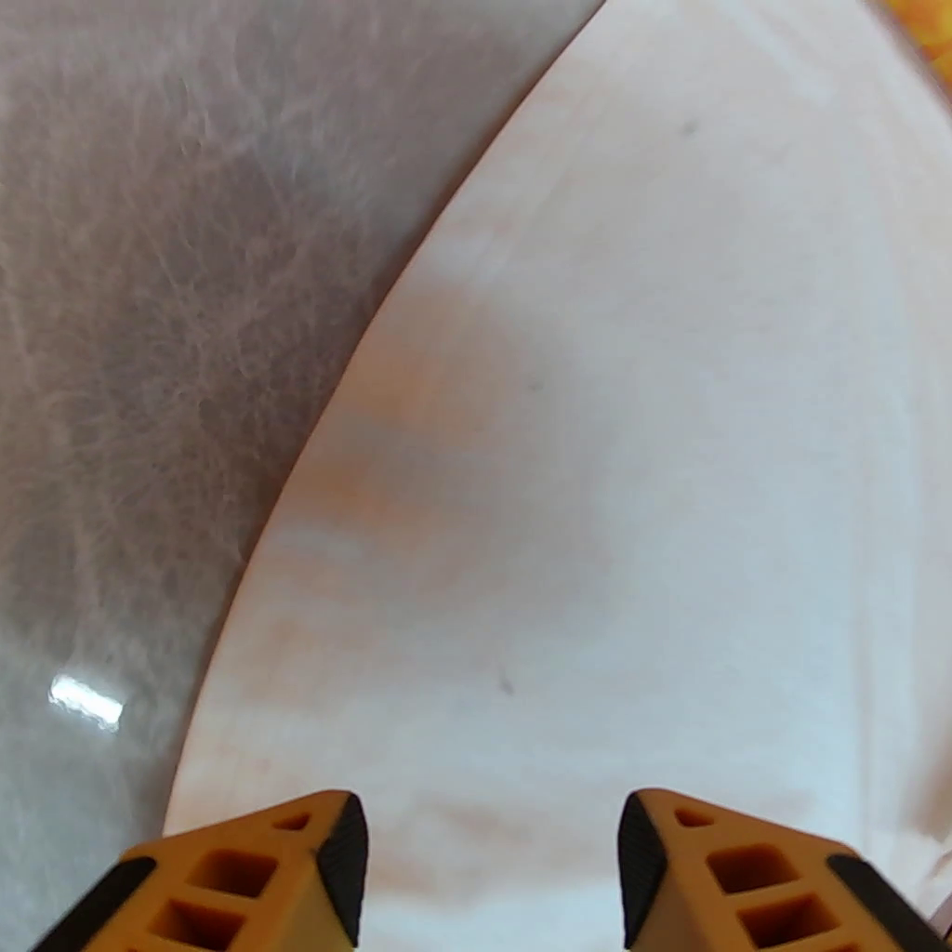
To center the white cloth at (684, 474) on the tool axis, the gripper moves 7.0 cm right and 0.7 cm up.
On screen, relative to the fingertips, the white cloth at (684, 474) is higher.
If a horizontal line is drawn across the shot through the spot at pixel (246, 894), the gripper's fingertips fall above it.
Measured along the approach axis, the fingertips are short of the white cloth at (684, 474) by 9.5 cm.
